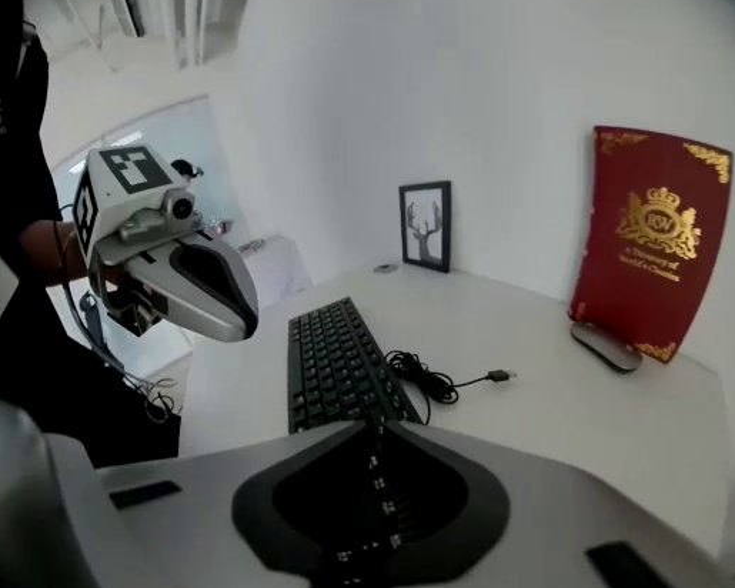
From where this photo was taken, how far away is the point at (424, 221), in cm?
50.1 centimetres.
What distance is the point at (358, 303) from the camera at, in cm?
44.1 centimetres.
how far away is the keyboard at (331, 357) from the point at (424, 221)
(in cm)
38.8 centimetres.
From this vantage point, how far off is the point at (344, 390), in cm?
21.9 centimetres.
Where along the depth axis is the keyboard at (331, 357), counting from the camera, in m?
0.280 metres.
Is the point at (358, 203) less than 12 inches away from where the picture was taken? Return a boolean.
False
